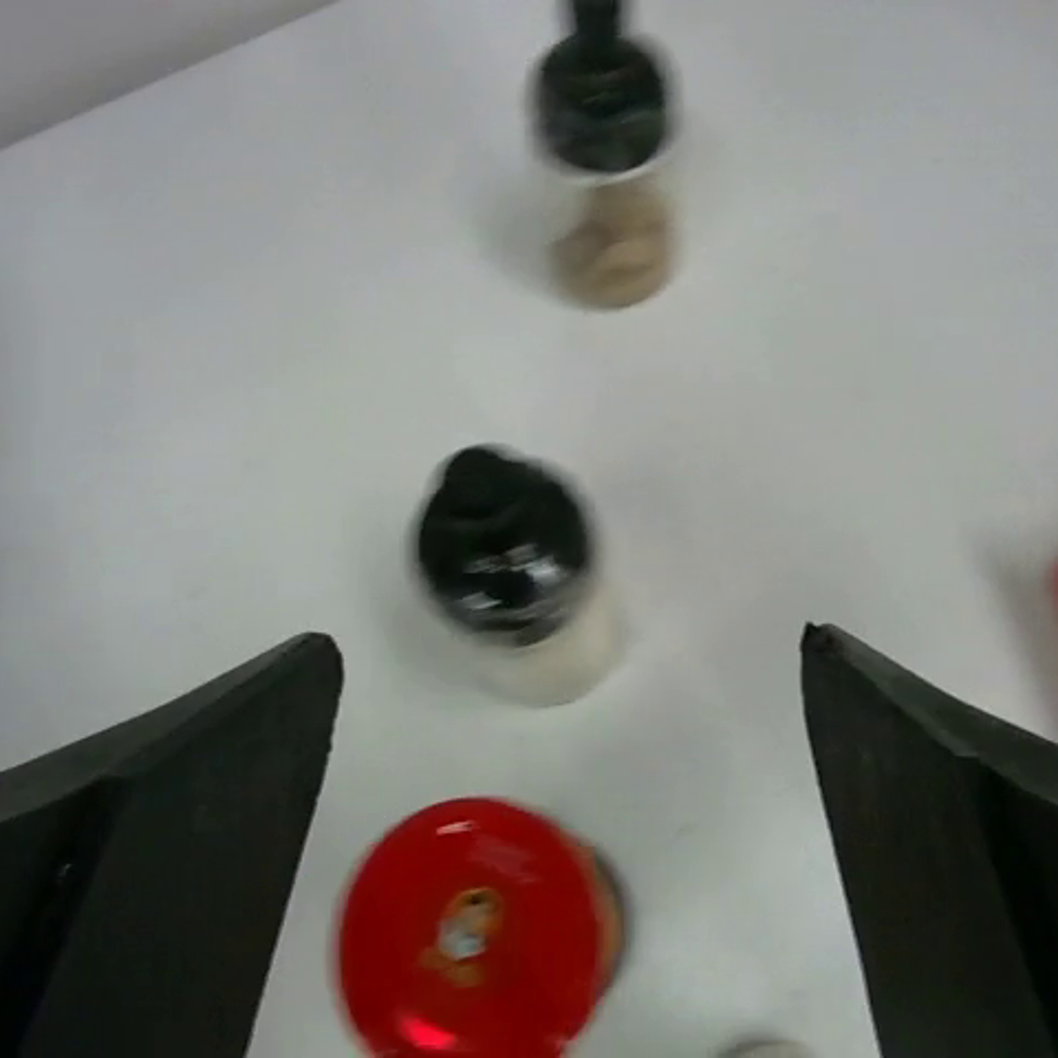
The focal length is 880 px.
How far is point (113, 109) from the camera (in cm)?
50.7
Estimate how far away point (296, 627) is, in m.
0.374
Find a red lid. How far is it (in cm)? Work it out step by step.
Location: (474, 931)
Edge pixels: (340, 927), (609, 927)
Apparent span = 609 - 340 = 269 px
Real span ≈ 6.3 cm
Distance = focal length · real span / apparent span = 880 · 6.3 / 269 = 20.6 cm
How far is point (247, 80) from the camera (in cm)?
50.8
